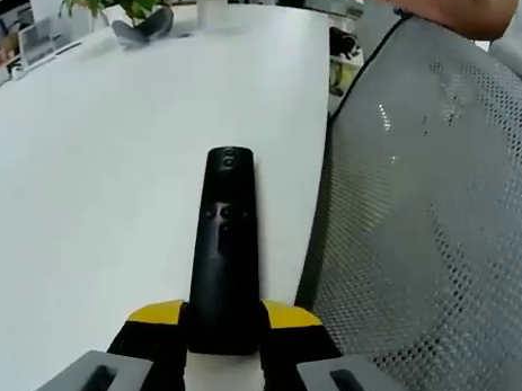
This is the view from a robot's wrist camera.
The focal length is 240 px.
The long black remote control is approximately 3 centimeters in width.
